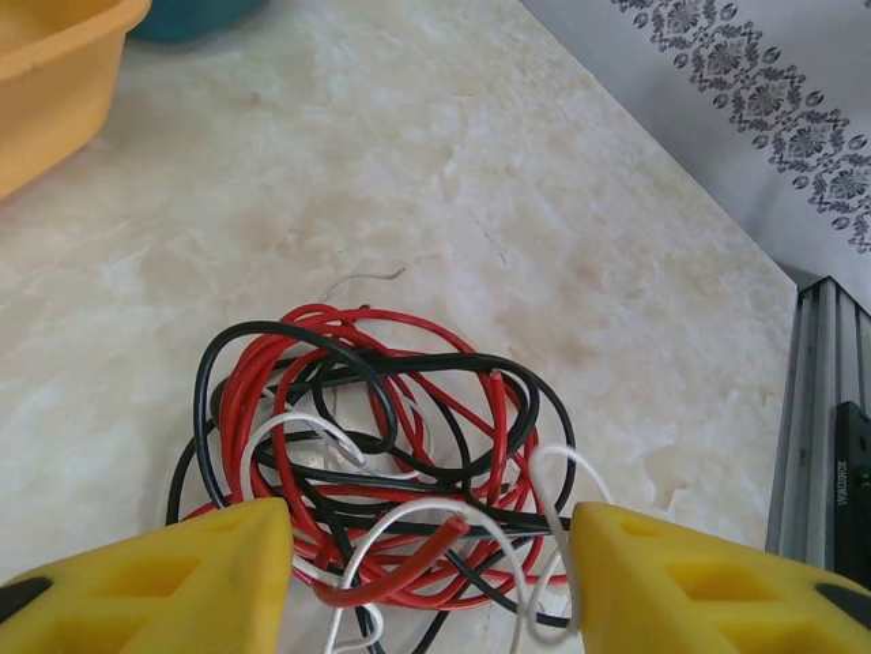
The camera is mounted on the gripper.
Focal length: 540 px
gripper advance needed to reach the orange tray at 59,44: 9.2cm.
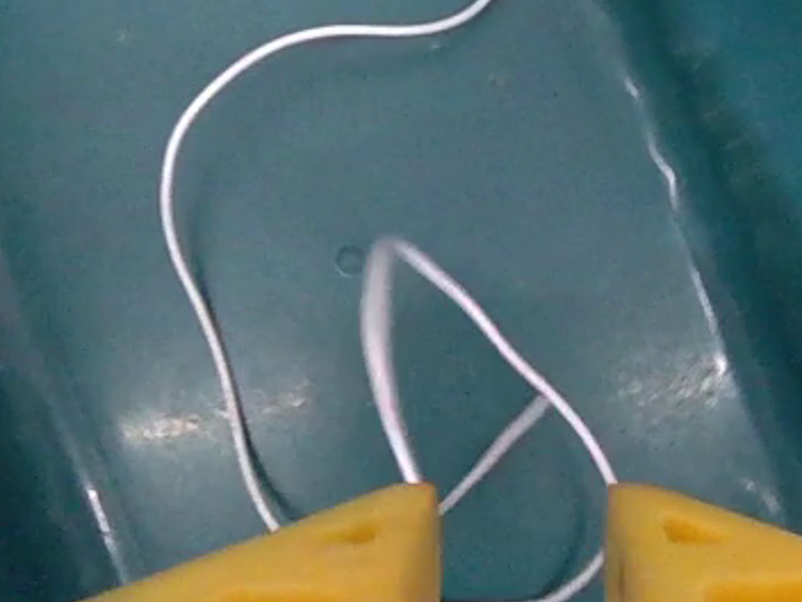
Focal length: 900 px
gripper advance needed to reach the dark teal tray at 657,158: 9.9cm.
